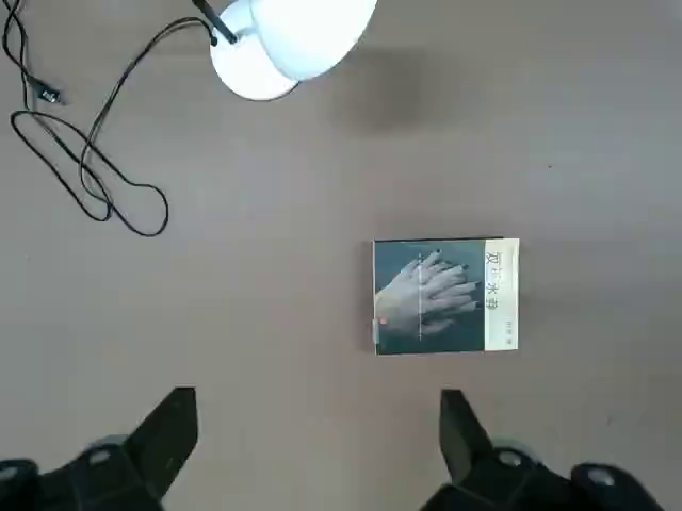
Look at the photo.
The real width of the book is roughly 21 centimeters.
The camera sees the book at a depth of 59 centimeters.
